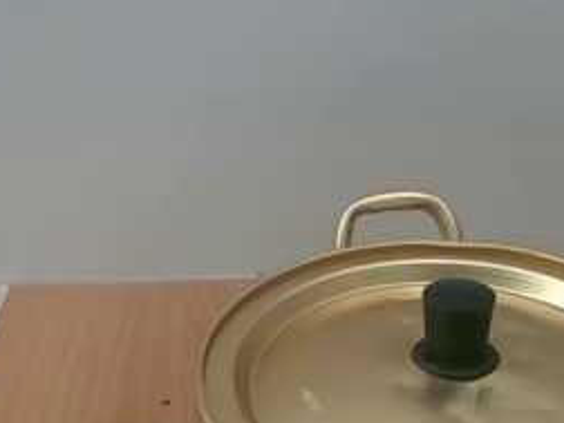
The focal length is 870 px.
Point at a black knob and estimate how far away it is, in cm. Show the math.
Pixel: (455, 350)
Edges: (455, 280), (455, 379)
Apparent span = 379 - 280 = 99 px
True span ≈ 3.1 cm
Depth = focal length * true span / apparent span = 870 * 3.1 / 99 = 27.2 cm
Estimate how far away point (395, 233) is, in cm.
49.2
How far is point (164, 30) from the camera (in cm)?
43.2
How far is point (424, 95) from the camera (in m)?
0.45
